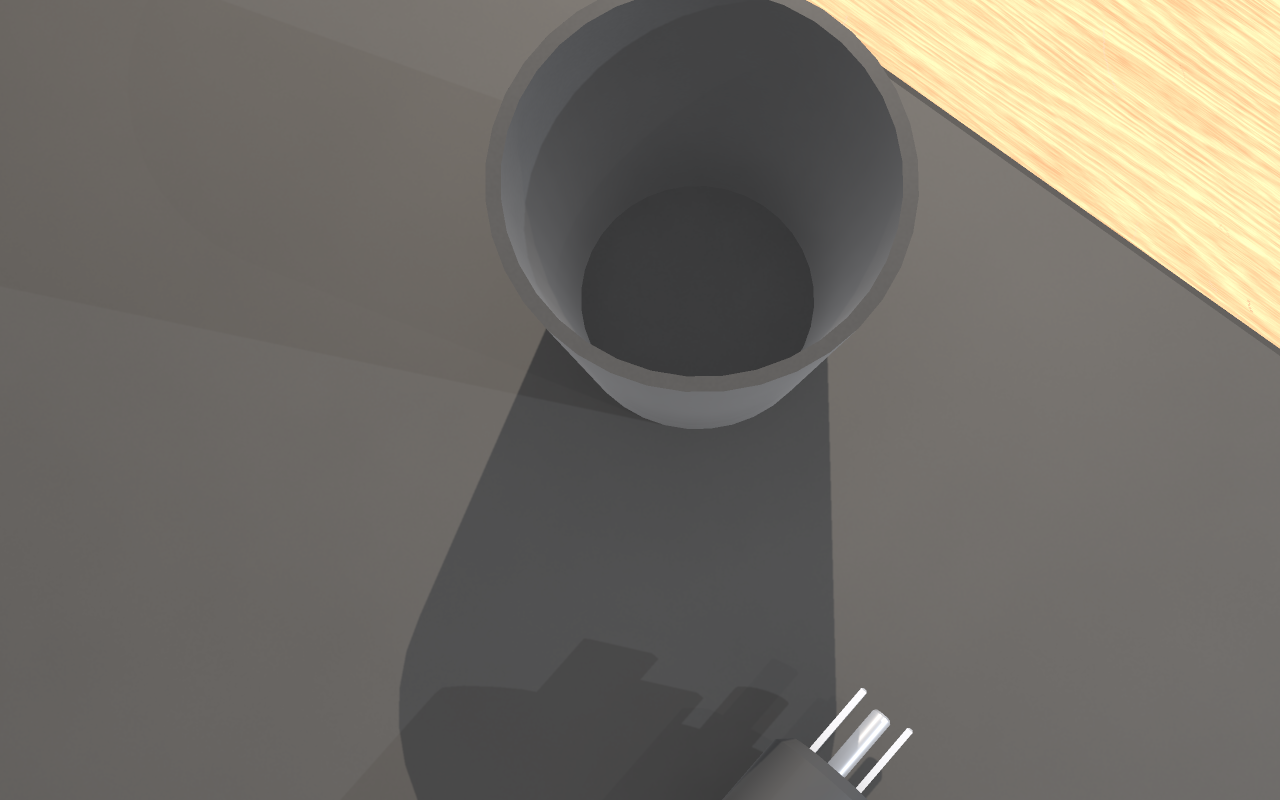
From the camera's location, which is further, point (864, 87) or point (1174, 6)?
point (1174, 6)

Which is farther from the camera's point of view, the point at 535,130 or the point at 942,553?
the point at 942,553

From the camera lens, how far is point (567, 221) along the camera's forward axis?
0.618 metres

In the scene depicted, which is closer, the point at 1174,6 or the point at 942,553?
the point at 942,553

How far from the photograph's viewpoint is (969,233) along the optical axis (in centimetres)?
65.1

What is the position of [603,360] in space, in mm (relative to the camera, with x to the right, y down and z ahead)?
(-7, -7, 544)

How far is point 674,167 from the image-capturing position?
639 millimetres

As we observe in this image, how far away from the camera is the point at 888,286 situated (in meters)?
0.546

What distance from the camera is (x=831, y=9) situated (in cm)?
142.0

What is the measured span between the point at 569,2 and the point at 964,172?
0.099m

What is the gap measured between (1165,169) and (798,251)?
79.0cm

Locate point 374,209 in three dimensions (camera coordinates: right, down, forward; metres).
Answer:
(-0.060, -0.043, 0.654)

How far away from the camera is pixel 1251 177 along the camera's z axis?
140.0cm

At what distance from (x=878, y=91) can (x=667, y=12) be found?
46mm

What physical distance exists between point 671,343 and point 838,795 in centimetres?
11.2

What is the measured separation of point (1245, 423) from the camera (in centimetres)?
64.2

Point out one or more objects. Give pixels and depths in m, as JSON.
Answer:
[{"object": "cup", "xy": [701, 197], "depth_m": 0.650}]

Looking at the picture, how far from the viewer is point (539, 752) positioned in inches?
24.75
